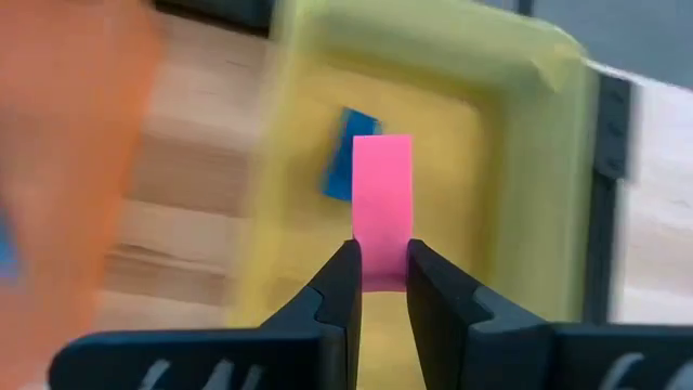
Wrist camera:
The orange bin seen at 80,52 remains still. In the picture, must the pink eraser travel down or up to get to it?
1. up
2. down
1
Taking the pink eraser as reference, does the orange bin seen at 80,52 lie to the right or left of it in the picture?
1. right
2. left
2
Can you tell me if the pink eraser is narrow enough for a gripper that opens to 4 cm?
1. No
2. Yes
2
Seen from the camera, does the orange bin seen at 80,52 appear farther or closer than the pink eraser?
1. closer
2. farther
2
